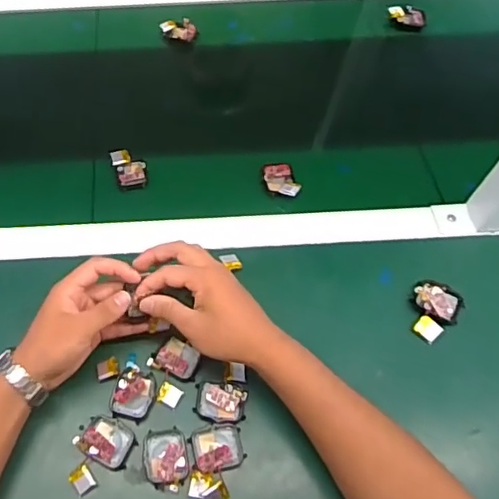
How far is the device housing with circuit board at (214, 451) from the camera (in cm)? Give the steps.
Edge pixels: (192, 449), (243, 449)
Actual size: about 4.7 cm
Apparent size = 243 - 192 = 51 px
Focal length: about 530 px
Distance = focal length * actual size / apparent size = 530 * 4.7 / 51 = 48.8 cm
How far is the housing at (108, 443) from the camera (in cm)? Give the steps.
Edge pixels: (81, 428), (128, 454)
Actual size: about 5.0 cm
Apparent size = sqrt((128 - 81)^2 + (454 - 428)^2) = 54 px
Distance = focal length * actual size / apparent size = 530 * 5.0 / 54 = 49.1 cm
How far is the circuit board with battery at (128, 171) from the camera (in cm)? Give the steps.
Edge pixels: (126, 149), (126, 189)
Actual size: about 4.9 cm
Apparent size = 189 - 149 = 40 px
Distance = focal length * actual size / apparent size = 530 * 4.9 / 40 = 64.9 cm
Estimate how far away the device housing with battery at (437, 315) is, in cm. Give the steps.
Edge pixels: (431, 280), (431, 343)
Actual size: about 6.6 cm
Apparent size = 343 - 280 = 63 px
Distance = focal length * actual size / apparent size = 530 * 6.6 / 63 = 55.5 cm
